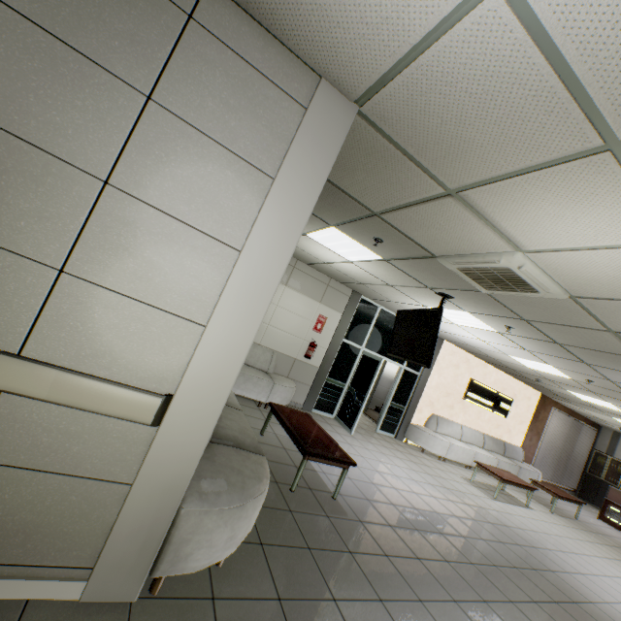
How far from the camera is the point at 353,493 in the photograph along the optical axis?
4414 millimetres

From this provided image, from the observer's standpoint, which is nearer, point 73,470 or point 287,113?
point 73,470

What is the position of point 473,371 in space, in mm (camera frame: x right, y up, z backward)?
(5377, -1994, -10211)

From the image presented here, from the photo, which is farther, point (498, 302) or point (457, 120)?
point (498, 302)

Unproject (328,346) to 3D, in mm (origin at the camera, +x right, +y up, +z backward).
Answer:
(458, -929, -7926)

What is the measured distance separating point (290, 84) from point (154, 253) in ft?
4.21

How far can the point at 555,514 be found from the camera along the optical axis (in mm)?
8492

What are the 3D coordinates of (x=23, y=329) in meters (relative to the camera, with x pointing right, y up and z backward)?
(-1.37, -0.09, -1.48)

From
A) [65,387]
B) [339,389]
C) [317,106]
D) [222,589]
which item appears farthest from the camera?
[339,389]

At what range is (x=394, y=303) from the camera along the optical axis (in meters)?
7.42

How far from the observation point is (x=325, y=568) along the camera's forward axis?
2732 mm

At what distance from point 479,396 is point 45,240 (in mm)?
11737

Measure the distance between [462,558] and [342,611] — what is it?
247 cm

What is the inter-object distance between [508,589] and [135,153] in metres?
5.66

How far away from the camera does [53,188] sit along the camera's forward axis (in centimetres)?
147

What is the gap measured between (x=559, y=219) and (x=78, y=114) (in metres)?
2.99

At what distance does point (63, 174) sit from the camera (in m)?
1.48

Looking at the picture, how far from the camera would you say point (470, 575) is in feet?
11.9

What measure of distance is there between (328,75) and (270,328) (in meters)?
5.80

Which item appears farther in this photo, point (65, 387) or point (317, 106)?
point (317, 106)

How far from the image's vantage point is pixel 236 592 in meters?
2.14

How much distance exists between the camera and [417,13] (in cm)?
135

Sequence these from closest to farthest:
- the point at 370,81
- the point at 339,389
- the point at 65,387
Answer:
the point at 65,387 < the point at 370,81 < the point at 339,389
